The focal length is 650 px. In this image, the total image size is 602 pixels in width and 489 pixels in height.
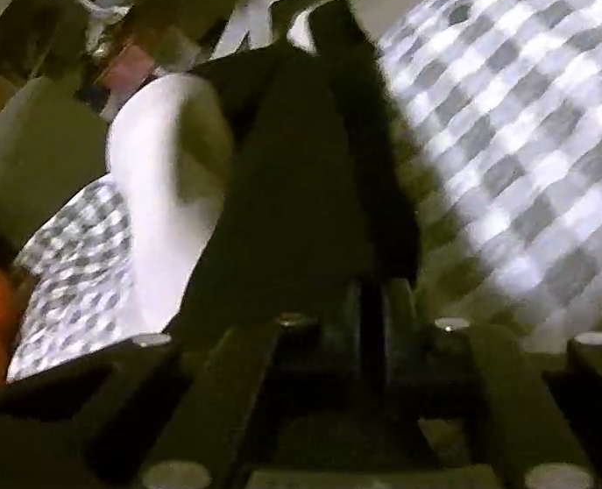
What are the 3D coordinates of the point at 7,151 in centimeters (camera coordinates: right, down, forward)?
(-33.7, -9.4, 68.6)

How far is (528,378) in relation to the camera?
77 mm

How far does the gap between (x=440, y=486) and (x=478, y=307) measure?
0.174 metres

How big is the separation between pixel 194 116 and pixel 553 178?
0.461ft

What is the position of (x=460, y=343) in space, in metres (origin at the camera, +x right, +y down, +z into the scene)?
(0.022, 0.015, 0.091)

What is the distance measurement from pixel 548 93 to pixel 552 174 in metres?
0.042

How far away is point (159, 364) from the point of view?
8.4 centimetres

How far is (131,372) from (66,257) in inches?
27.16

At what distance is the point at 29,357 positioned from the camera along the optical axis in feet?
1.980

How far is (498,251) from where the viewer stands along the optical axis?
0.229 m

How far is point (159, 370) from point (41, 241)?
0.717 metres

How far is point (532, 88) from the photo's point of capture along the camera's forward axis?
25.3cm

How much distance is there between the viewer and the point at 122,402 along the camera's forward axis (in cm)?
7.2

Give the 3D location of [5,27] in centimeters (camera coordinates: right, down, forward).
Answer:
(-86.1, -58.2, 165.5)

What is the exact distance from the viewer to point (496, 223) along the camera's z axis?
235mm

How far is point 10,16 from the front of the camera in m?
1.666

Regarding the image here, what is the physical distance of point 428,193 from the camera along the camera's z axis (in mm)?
274
